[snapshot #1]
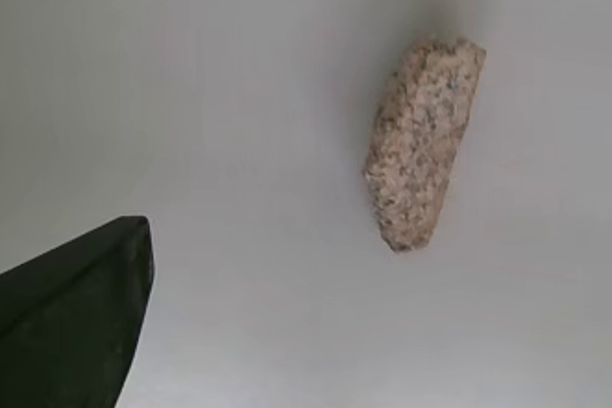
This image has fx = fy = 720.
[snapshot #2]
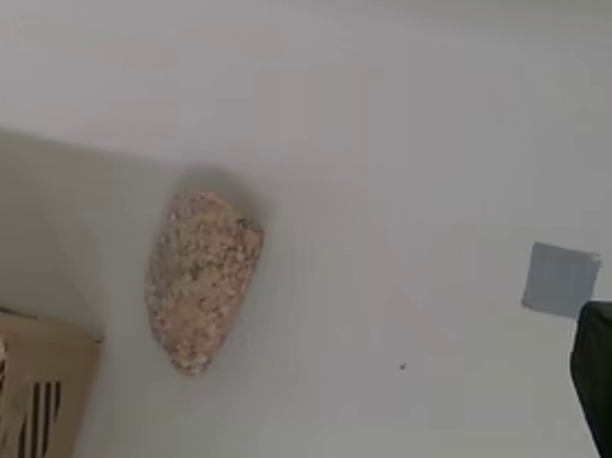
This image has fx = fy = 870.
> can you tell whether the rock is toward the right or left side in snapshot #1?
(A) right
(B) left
A
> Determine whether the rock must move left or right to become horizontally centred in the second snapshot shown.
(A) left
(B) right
B
